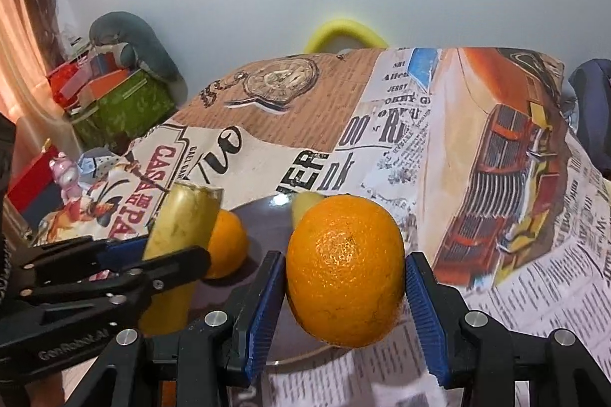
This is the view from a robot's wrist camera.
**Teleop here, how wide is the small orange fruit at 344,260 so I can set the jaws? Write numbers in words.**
Four centimetres

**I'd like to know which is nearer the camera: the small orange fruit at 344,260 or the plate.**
The small orange fruit

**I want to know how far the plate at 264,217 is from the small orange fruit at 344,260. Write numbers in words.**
Twenty-two centimetres

